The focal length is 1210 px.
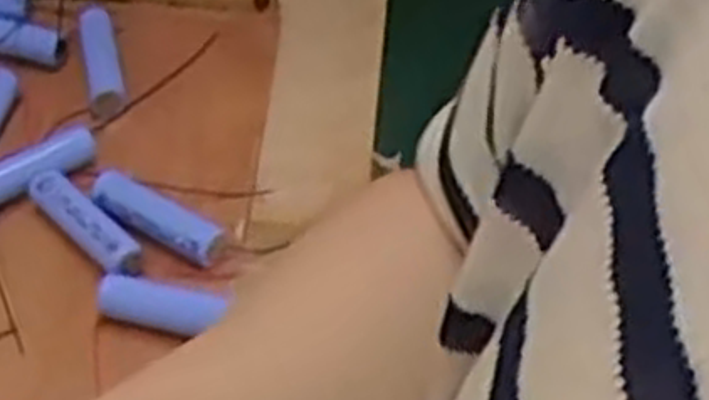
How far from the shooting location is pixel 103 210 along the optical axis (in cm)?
52.6

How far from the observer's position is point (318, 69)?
2.043 ft

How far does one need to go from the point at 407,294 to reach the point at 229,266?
0.489 ft

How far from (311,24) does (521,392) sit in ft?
1.307

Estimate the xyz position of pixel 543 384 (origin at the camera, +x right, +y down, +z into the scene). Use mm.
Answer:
(40, 40, 267)

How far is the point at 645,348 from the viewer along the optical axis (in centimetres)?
24.2

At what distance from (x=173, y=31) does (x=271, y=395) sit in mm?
323

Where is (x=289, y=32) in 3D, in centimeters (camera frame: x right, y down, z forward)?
(-3.4, -8.7, 63.1)

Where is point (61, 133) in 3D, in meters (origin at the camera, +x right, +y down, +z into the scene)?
(-0.135, -0.031, 0.546)

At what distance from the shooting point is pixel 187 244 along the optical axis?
1.685 ft

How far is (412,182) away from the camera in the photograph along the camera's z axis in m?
0.434

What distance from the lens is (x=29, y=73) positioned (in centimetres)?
59.3

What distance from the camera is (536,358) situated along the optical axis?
0.274 meters

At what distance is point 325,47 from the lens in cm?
63.4

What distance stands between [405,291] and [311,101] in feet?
0.755

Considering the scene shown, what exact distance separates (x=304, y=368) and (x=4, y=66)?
1.000 feet

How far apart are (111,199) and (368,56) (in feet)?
0.571

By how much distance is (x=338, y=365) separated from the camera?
360 mm
